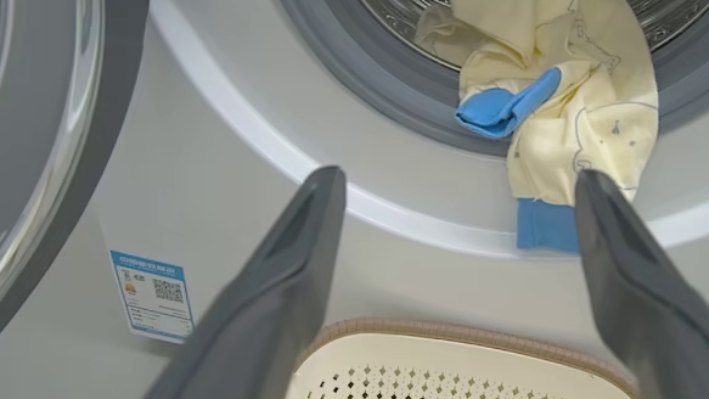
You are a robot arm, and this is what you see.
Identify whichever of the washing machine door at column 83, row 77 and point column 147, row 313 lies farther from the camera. point column 147, row 313
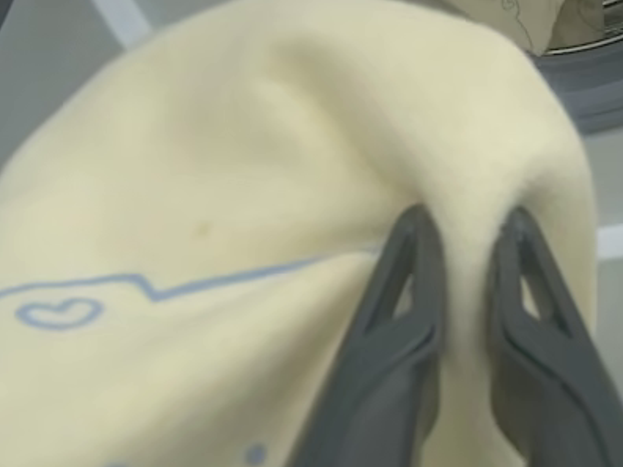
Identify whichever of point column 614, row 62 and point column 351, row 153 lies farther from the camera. point column 614, row 62
